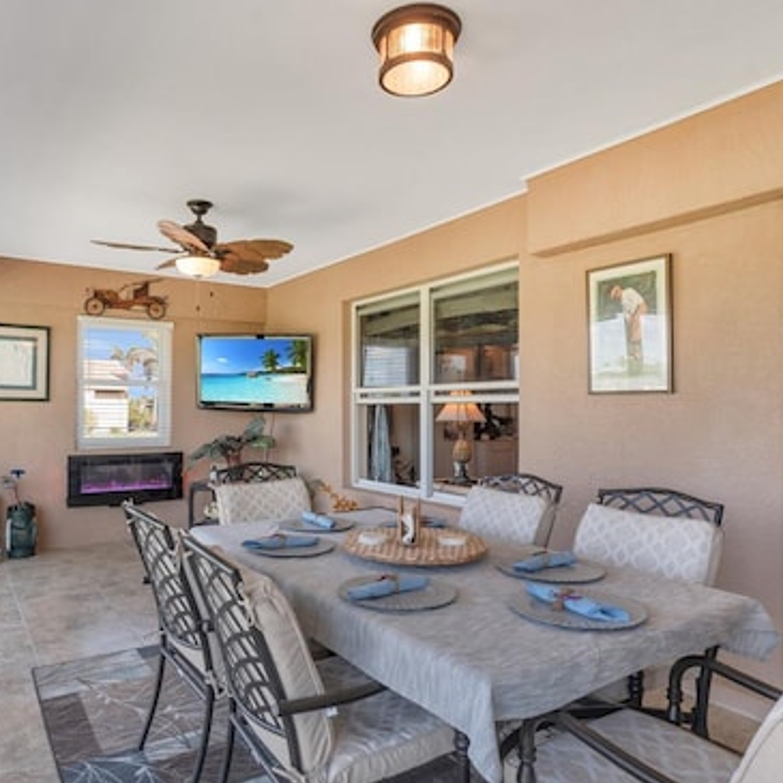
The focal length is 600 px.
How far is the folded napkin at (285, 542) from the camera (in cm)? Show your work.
Opposite edges: (243, 543), (318, 539)
Real span ≈ 31.3 cm
Span in the image = √((318 − 243)² + (543 − 539)²) = 75 px
Distance = focal length × real span / span in the image = 600 × 31.3 / 75 = 250.4 cm
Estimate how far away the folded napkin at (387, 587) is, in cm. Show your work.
Opposite edges: (345, 595), (425, 577)
Real span ≈ 25.1 cm
Span in the image = √((425 − 345)² + (595 − 577)²) = 82 px
Distance = focal length × real span / span in the image = 600 × 25.1 / 82 = 183.7 cm
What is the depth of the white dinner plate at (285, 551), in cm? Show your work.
Opposite edges: (248, 552), (335, 545)
Real span ≈ 34.4 cm
Span in the image = √((335 − 248)² + (552 − 545)²) = 87 px
Distance = focal length × real span / span in the image = 600 × 34.4 / 87 = 237.2 cm
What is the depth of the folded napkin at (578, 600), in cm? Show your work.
Opposite edges: (526, 587), (629, 622)
Real span ≈ 30.0 cm
Span in the image = √((629 − 526)² + (622 − 587)²) = 109 px
Distance = focal length × real span / span in the image = 600 × 30.0 / 109 = 165.1 cm
